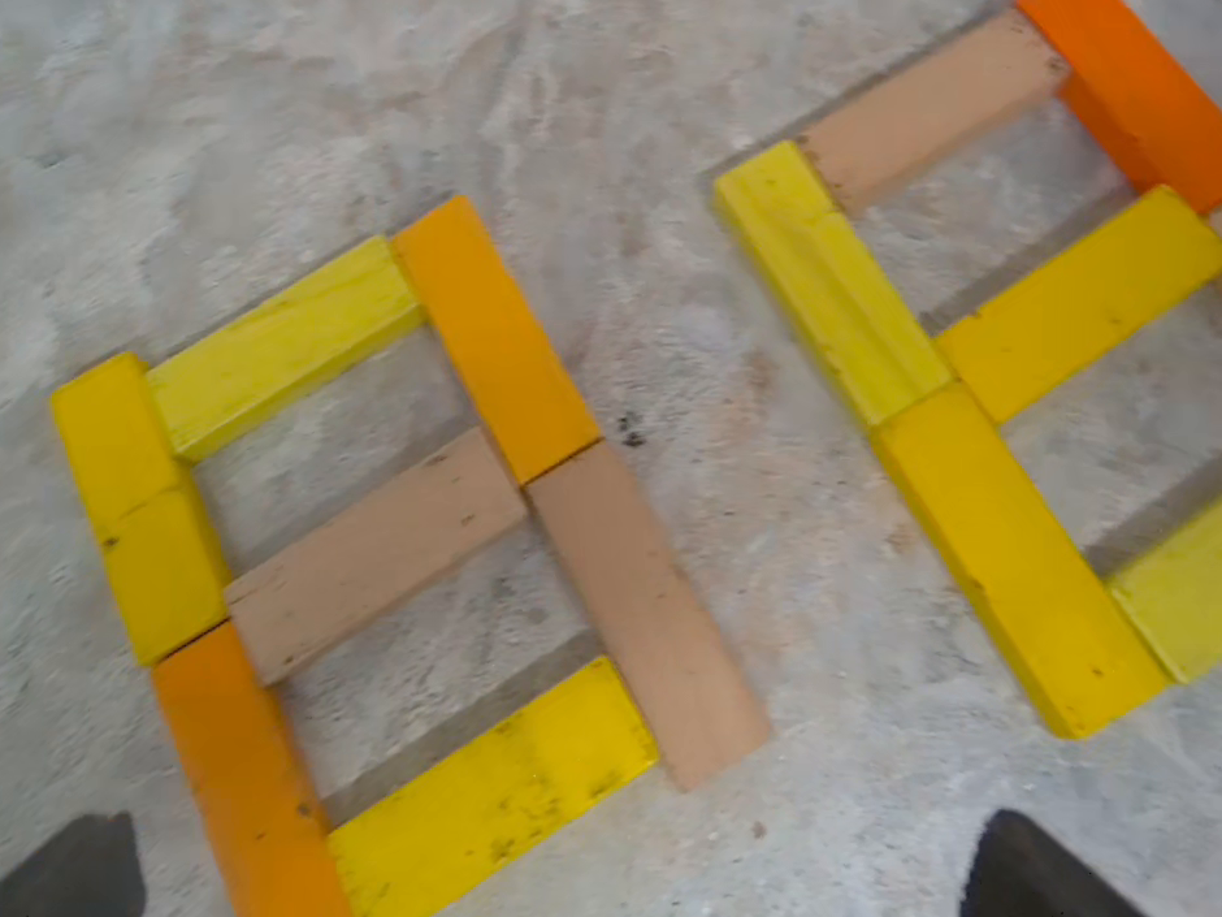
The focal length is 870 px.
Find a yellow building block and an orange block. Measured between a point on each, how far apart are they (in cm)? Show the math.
Yellow building block: at (1135, 268), depth ≈ 26.2 cm
Orange block: at (251, 788), depth ≈ 24.1 cm
Offset across the image ≈ 29.2 cm
Depth offset = 26.2 - 24.1 = 2.1 cm
Straight-line distance = sqrt(offset across the image^2 + depth offset^2) = sqrt(29.2^2 + 2.1^2) = 29.3 cm
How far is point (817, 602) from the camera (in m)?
0.25
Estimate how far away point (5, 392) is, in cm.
29.7
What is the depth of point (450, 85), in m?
0.32
